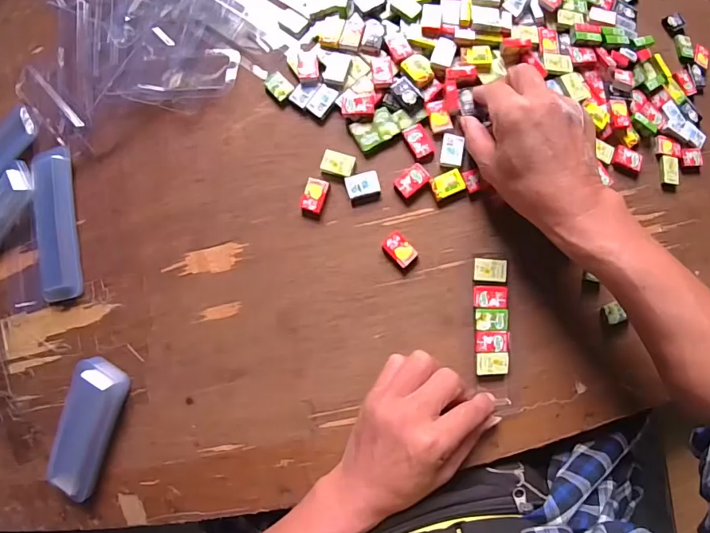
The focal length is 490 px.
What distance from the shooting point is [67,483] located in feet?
1.191

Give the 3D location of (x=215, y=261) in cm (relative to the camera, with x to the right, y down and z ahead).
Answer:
(-11.4, -0.5, 39.1)

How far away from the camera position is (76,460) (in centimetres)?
36.2

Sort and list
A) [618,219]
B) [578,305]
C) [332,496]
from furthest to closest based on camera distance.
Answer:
[578,305] → [332,496] → [618,219]

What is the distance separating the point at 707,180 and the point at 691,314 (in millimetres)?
192

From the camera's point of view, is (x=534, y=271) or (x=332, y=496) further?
(x=534, y=271)

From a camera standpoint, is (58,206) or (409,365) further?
(58,206)

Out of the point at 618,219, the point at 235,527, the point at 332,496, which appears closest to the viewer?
the point at 618,219

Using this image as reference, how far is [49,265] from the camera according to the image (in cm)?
37.7

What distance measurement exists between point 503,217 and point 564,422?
177 millimetres

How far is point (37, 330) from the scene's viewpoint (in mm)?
399

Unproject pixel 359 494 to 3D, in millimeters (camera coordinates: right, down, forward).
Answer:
(2, 163, 328)

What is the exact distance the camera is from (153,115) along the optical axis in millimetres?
396

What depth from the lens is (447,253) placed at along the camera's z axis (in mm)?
379

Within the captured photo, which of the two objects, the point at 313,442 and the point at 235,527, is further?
the point at 235,527

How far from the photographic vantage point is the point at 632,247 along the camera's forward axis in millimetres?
284

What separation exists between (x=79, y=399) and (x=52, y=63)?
342mm

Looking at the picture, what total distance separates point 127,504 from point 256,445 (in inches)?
6.03

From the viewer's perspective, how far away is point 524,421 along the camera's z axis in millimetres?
369

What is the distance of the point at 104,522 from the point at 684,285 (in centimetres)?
53.0

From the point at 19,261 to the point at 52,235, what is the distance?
0.073 meters

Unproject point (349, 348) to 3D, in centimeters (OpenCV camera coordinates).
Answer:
(-0.5, 6.4, 38.2)

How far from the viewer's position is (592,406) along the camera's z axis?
36.8 centimetres
